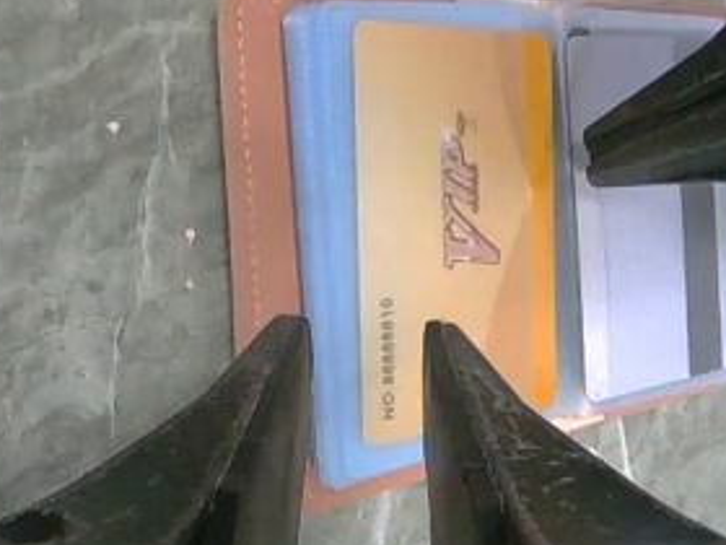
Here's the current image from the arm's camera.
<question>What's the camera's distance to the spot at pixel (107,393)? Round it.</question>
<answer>Its depth is about 19 centimetres.</answer>
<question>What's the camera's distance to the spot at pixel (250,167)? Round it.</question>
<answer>Its depth is about 19 centimetres.</answer>
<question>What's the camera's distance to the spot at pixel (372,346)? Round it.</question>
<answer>Its depth is about 21 centimetres.</answer>
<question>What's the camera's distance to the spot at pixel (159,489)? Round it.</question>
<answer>Its depth is about 9 centimetres.</answer>
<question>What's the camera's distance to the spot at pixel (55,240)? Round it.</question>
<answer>Its depth is about 18 centimetres.</answer>
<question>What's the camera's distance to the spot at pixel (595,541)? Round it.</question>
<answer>Its depth is about 7 centimetres.</answer>
